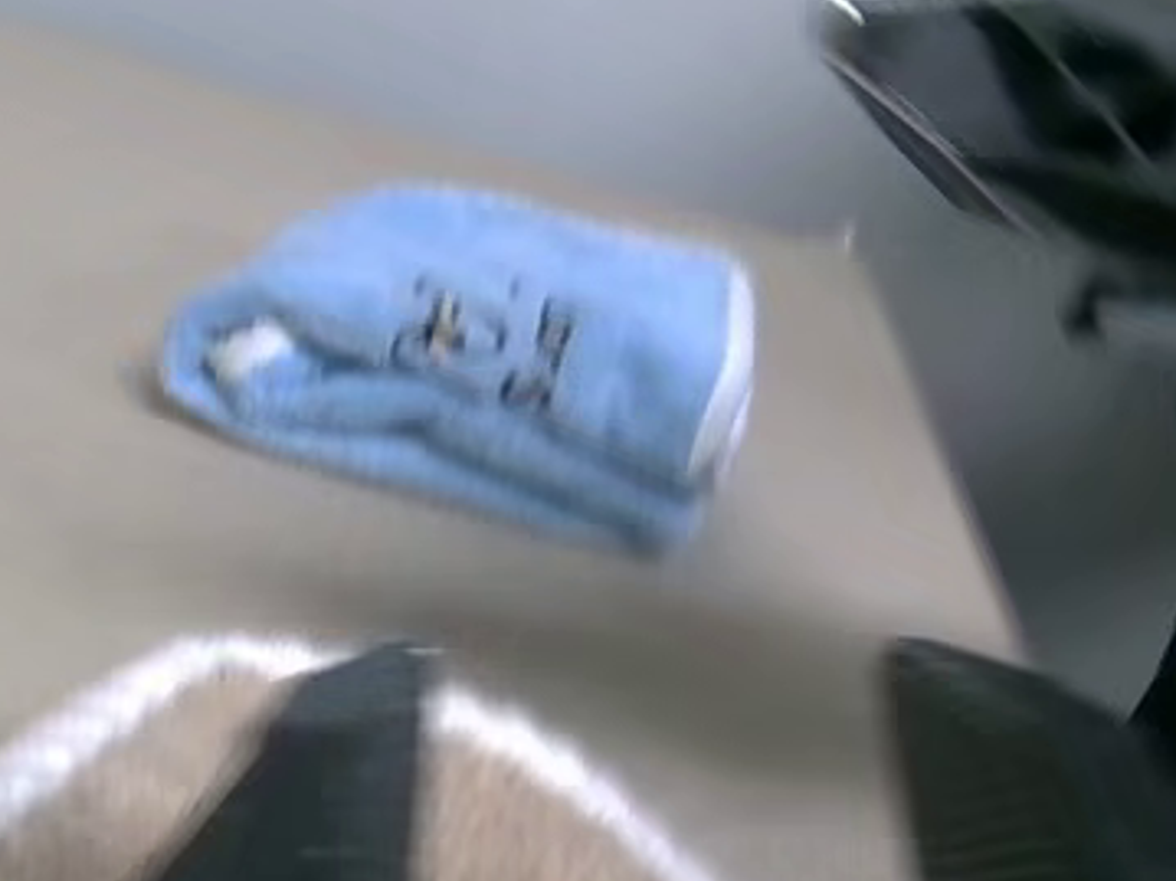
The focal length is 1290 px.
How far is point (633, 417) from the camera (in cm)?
33.0
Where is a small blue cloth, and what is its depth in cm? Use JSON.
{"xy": [499, 355], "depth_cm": 33.0}
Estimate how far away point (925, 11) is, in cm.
13.8
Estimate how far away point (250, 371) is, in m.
0.33
